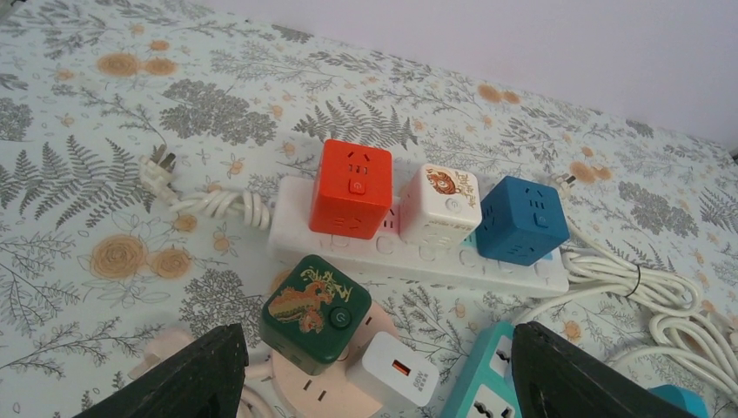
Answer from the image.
<question>From the camera's view, does putting your hand on the right side of the white charger and pushing move the white charger toward the cyan plug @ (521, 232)?</question>
<answer>no</answer>
<question>If a loop walks image rows from top to bottom, which of the white charger or the cyan plug does it hit last?</question>
<answer>the white charger</answer>
<question>Gripper yanks the teal power strip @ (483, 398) sideways, camera view: which way does it go, right or left?</question>
<answer>left</answer>
<question>If the next step is backing off from the cyan plug, which way, right or left in the camera image, should the gripper head?</question>
<answer>left</answer>
<question>Would lifting the teal power strip straight up in the picture leave it on the left side of the image?</question>
<answer>no</answer>
